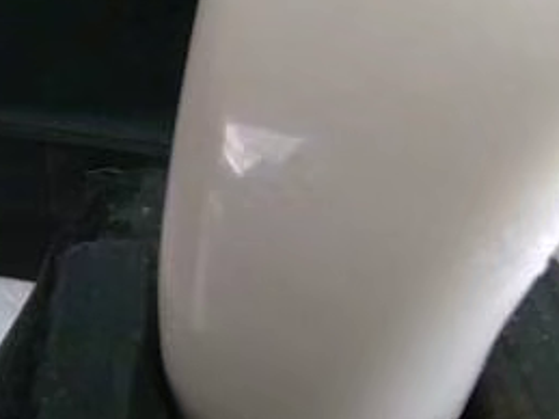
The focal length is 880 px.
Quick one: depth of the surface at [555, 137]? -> ~69 millimeters.
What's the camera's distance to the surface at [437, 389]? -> ~60 millimeters.
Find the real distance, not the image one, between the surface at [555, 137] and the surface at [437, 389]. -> ~22 millimeters.
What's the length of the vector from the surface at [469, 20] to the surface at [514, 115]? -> ~8 millimeters.
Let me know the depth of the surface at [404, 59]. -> ~68 millimeters.
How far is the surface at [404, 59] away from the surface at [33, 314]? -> ~34 millimeters.
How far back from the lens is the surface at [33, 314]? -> ~63 millimeters.
